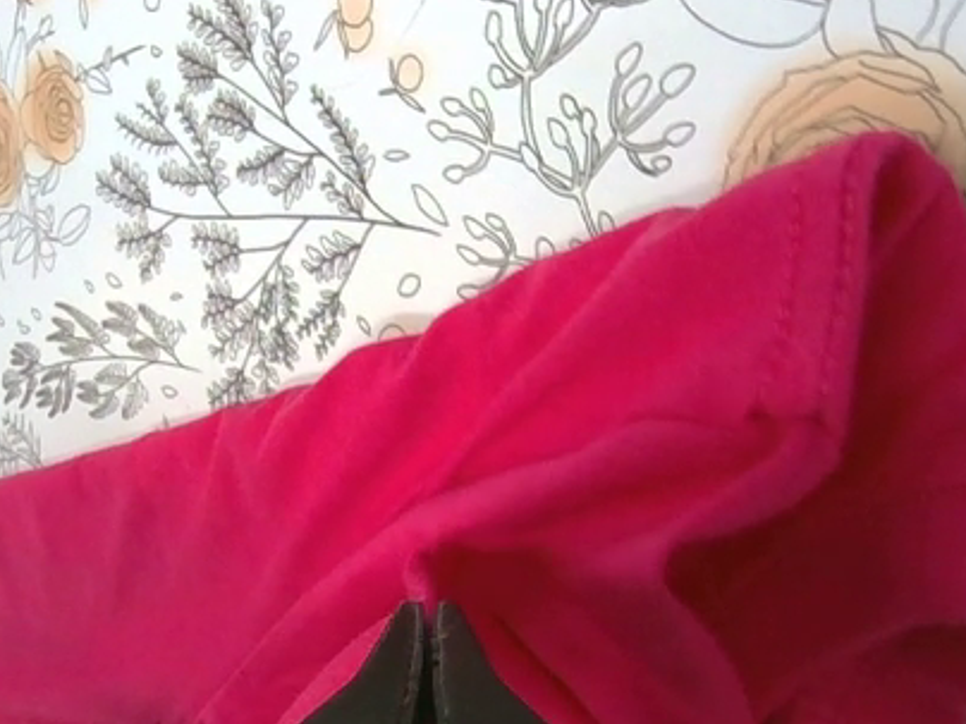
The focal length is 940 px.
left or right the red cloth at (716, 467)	right
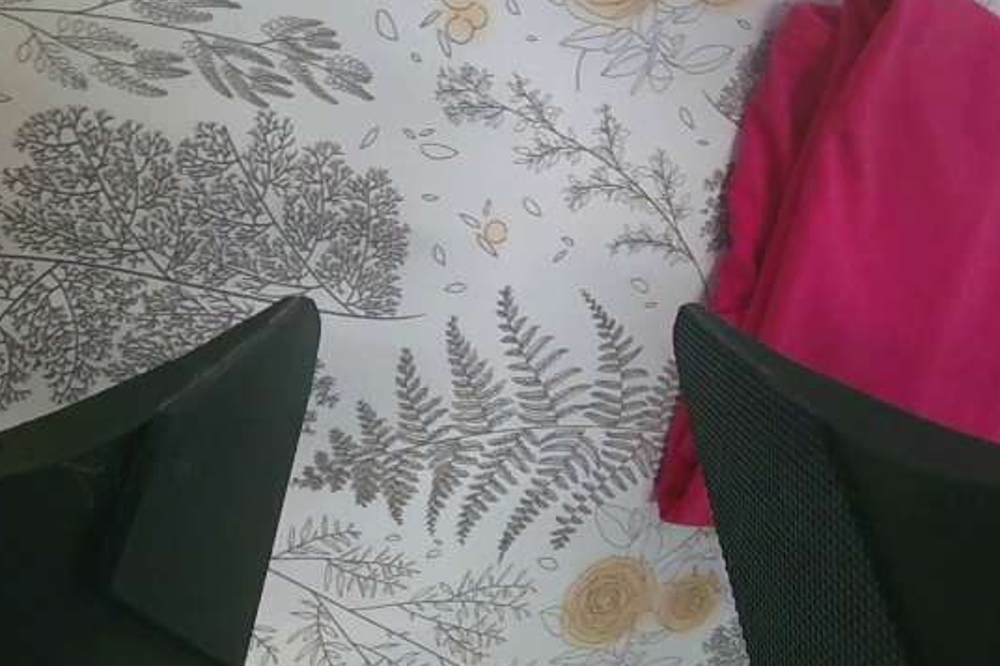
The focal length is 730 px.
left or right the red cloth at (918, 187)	right
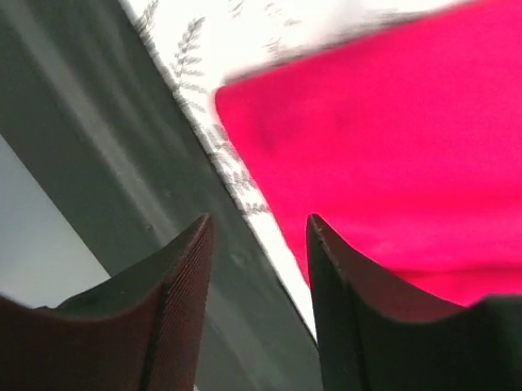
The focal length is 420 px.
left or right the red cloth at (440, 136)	right
